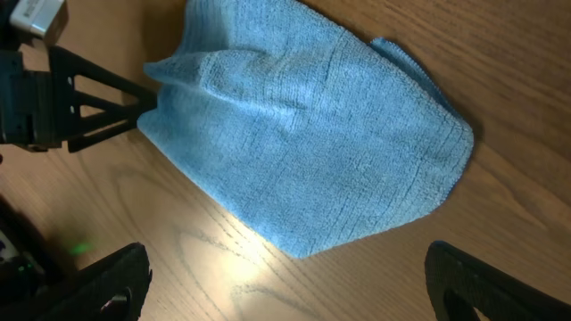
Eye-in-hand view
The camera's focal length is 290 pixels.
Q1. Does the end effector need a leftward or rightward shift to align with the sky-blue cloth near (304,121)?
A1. right

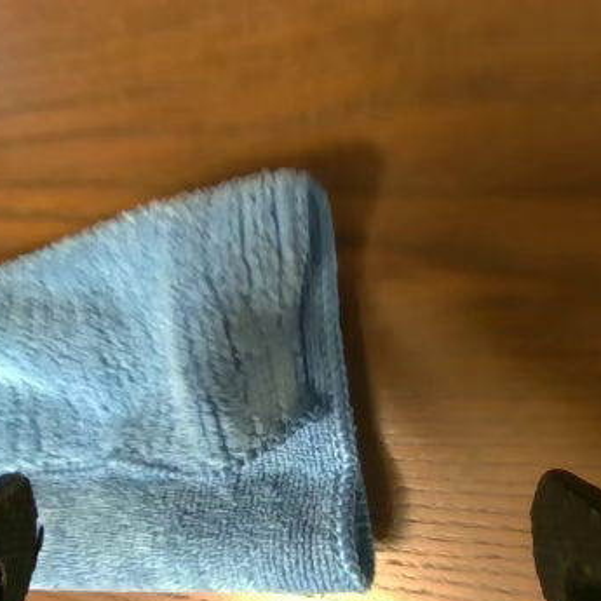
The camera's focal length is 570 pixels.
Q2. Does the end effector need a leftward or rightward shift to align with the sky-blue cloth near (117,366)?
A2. left

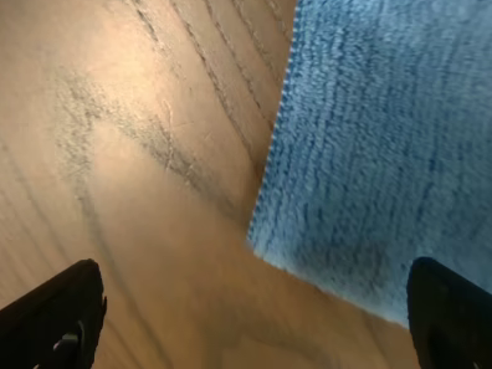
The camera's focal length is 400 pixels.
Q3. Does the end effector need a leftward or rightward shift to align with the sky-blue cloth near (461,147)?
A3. right

